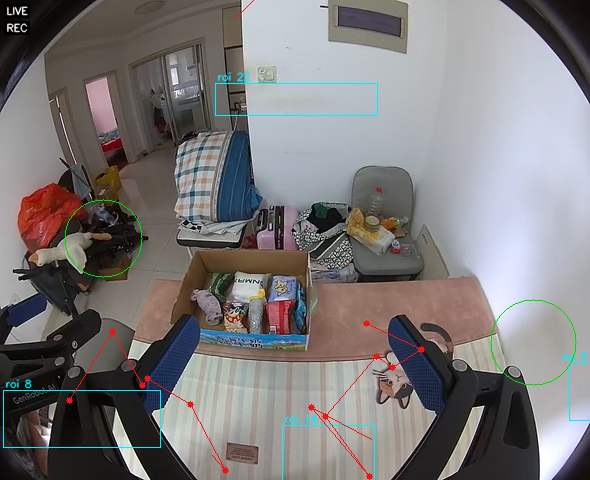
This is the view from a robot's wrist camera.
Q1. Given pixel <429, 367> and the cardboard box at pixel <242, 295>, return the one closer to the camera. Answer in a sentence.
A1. Comparing pixel <429, 367> with the cardboard box at pixel <242, 295>, the nearer to the camera is pixel <429, 367>.

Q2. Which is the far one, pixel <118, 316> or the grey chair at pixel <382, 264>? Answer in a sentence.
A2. Of the pair pixel <118, 316> and the grey chair at pixel <382, 264>, the one farther out is pixel <118, 316>.

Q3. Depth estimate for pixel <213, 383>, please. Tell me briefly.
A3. The camera sees pixel <213, 383> at a depth of 18.4 in.

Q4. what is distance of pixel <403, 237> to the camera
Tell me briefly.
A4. From the lens, pixel <403, 237> is about 48.3 in away.

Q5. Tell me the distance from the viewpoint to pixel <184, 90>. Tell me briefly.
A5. Measured from the camera, pixel <184, 90> is 120.0 in away.

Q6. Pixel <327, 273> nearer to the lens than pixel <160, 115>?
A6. Yep.

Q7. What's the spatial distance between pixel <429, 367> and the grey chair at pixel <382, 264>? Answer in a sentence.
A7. The vector from pixel <429, 367> to the grey chair at pixel <382, 264> has a length of 44.0 in.

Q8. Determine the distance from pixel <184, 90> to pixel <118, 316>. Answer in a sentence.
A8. Measured point to point, pixel <184, 90> and pixel <118, 316> are 153.4 in apart.

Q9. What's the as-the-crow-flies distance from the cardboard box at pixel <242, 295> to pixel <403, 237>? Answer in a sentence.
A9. The distance separating the cardboard box at pixel <242, 295> and pixel <403, 237> is roughly 40.5 in.

